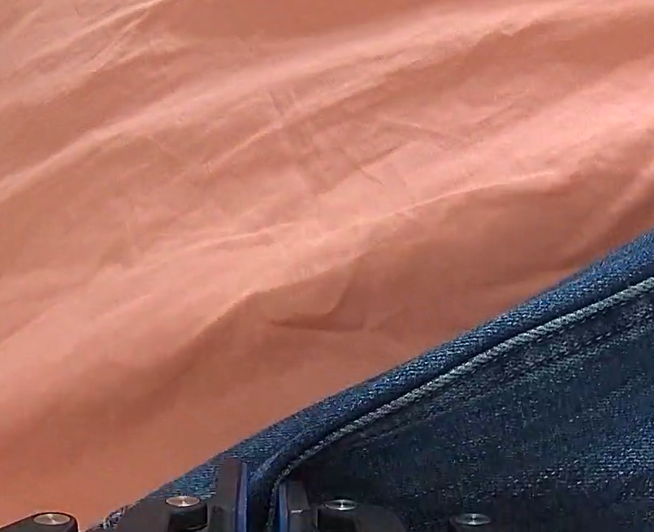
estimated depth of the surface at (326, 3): 29.9 centimetres
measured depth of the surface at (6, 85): 37.8 centimetres
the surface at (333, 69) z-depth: 27.0 centimetres
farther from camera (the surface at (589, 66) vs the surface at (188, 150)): the surface at (188, 150)
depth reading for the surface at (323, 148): 24.4 centimetres
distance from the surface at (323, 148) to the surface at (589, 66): 11.7 centimetres
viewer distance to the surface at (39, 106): 34.4 centimetres
